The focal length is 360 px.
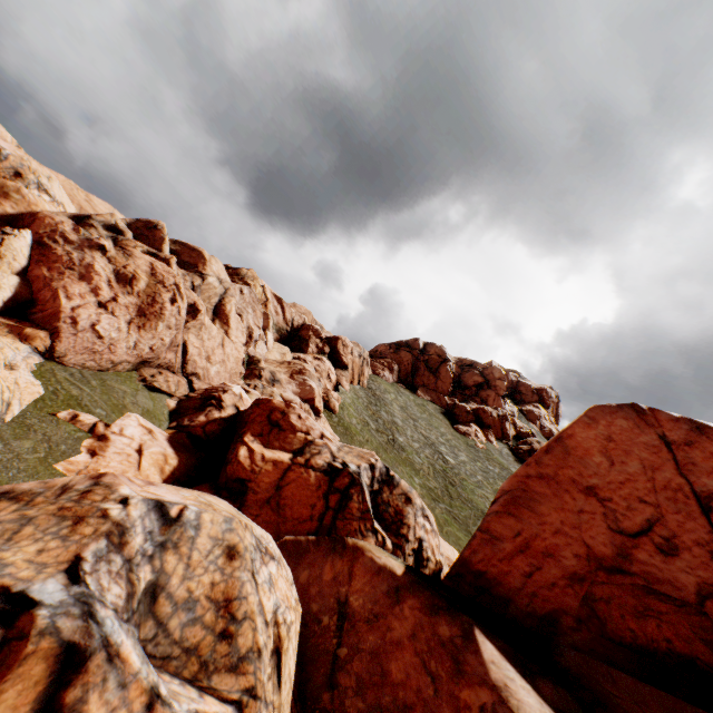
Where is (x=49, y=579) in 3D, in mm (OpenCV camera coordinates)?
(-4227, 3077, 4910)

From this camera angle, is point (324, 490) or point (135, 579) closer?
point (135, 579)

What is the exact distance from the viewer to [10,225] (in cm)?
1648

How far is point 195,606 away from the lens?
645 centimetres

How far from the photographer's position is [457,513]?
1328 inches

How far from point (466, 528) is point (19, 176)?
7989cm

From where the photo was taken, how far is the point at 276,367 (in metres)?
33.0

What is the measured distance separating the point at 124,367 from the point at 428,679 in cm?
1595

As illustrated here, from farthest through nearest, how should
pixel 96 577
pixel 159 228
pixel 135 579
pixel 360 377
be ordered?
pixel 360 377, pixel 159 228, pixel 135 579, pixel 96 577

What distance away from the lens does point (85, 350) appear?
574 inches

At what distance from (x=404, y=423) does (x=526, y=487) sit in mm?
31201

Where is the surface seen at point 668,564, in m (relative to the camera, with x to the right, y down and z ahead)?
(11.87, 7.90, 13.55)

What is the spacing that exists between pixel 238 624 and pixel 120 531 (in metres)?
2.78

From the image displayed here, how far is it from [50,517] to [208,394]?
41.6ft

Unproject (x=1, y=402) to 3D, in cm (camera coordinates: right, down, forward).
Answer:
(-1082, 141, 1088)

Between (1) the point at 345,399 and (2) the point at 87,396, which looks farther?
(1) the point at 345,399

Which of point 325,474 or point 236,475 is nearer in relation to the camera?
point 236,475

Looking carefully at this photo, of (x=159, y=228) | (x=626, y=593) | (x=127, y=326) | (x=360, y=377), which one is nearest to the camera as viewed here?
(x=626, y=593)

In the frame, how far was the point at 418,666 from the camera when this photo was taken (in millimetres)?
9133

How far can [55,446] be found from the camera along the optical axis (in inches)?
450

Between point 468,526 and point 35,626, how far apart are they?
33.5 meters

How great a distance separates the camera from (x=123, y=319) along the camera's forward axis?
16016mm

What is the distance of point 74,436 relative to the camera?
1215cm
